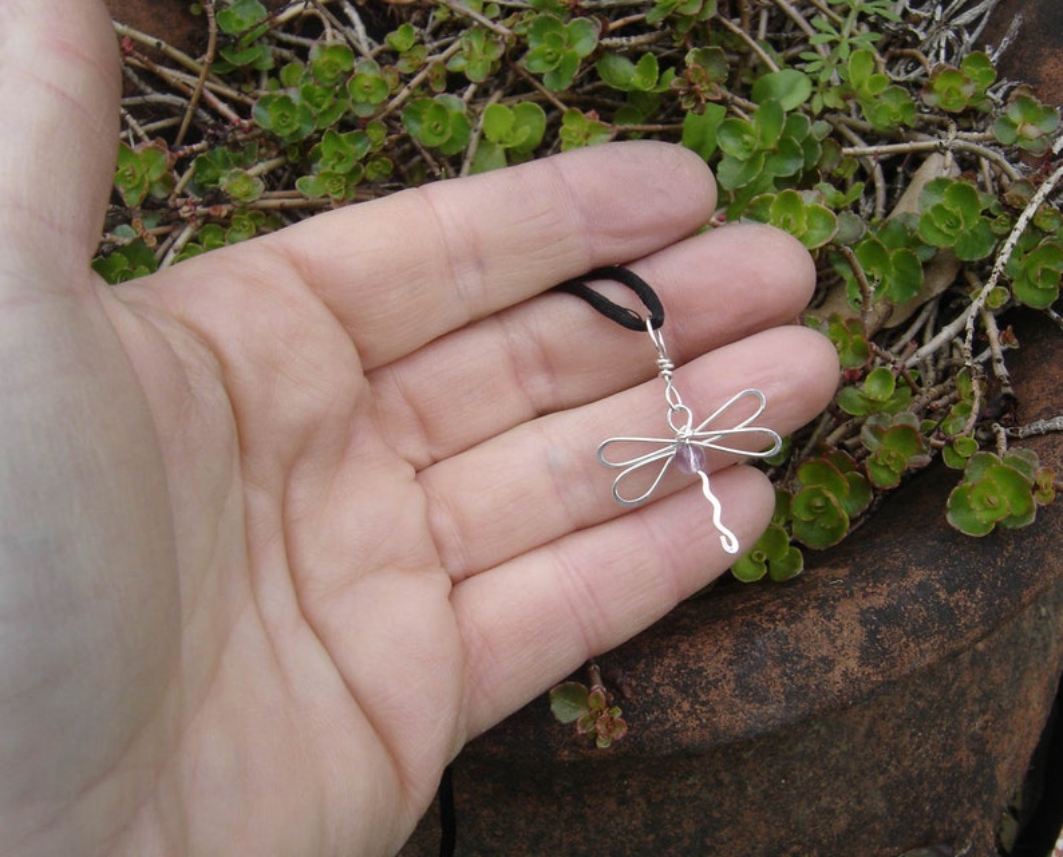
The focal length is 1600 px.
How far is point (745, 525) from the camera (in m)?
0.280
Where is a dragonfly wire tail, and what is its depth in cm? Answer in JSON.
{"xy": [718, 516], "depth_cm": 27.7}
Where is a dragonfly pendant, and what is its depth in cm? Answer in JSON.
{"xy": [690, 446], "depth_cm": 27.5}
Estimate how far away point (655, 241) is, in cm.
28.8
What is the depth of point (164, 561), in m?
0.234
